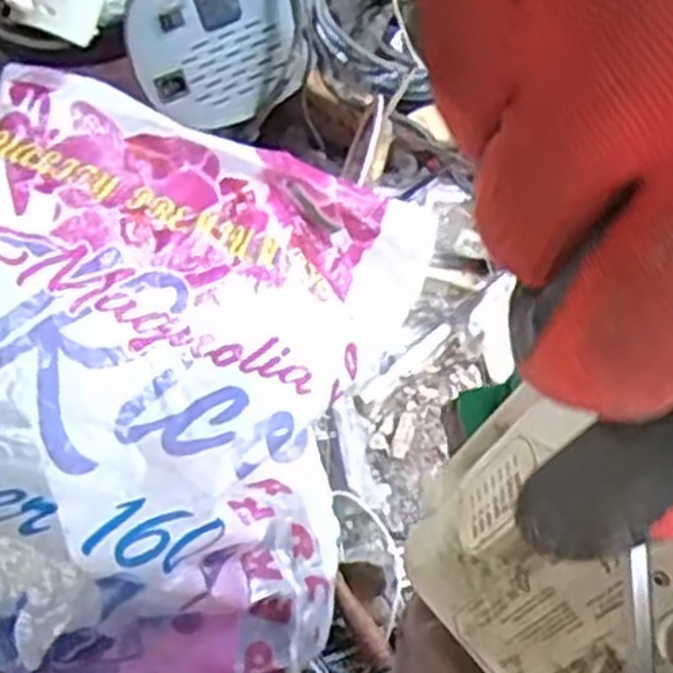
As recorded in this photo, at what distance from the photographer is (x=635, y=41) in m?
0.11

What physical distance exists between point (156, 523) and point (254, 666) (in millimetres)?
157

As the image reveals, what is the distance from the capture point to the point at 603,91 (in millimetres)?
119

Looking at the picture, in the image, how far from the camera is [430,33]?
0.466ft

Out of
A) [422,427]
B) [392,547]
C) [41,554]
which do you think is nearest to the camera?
[41,554]

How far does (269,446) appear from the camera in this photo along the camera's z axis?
2.238ft

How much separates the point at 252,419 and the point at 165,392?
6.4 centimetres

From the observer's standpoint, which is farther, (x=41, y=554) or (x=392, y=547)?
(x=392, y=547)

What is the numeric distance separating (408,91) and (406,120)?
0.04 m

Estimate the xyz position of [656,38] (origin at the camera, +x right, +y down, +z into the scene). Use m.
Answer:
(0.039, -0.036, 0.113)

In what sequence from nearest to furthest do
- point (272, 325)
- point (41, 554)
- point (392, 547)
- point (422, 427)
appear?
point (41, 554)
point (272, 325)
point (392, 547)
point (422, 427)

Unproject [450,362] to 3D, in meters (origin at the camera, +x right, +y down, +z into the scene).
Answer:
(0.121, 0.029, 0.959)

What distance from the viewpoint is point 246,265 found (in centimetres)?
75.0

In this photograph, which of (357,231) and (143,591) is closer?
(143,591)

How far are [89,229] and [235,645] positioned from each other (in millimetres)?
329

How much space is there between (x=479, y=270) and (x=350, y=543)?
31.9 centimetres

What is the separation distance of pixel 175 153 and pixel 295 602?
37.7 centimetres

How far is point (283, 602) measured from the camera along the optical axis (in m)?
0.70

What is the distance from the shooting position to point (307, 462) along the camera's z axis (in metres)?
0.83

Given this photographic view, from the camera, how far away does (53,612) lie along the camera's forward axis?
1.994 feet

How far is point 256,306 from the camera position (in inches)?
29.04

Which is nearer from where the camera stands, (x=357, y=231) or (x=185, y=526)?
(x=185, y=526)

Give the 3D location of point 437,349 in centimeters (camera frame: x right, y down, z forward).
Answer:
(10.7, 1.5, 96.6)
